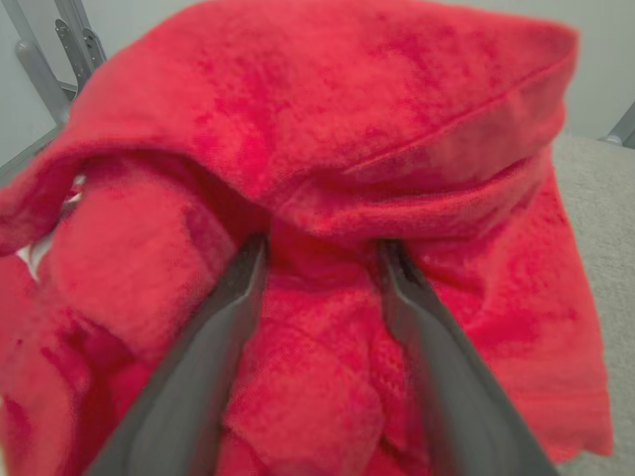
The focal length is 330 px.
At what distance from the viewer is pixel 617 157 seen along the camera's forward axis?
0.745 feet

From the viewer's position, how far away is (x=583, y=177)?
0.20m

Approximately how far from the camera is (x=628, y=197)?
19.6cm

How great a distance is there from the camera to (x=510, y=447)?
0.05 meters

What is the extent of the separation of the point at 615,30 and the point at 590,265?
0.43m

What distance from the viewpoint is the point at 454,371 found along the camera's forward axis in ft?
0.22

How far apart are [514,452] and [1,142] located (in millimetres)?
758

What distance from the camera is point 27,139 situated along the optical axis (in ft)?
1.84

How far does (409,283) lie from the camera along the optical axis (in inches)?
3.42

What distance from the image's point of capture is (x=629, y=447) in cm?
11.1

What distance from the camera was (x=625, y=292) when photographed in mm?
150

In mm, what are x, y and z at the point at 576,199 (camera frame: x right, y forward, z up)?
(150, 190, 23)

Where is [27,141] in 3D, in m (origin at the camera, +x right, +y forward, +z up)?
(-0.524, 0.563, 0.174)

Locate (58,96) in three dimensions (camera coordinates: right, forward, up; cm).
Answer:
(-49.0, 59.1, 26.9)

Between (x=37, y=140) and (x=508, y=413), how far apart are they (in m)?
0.79
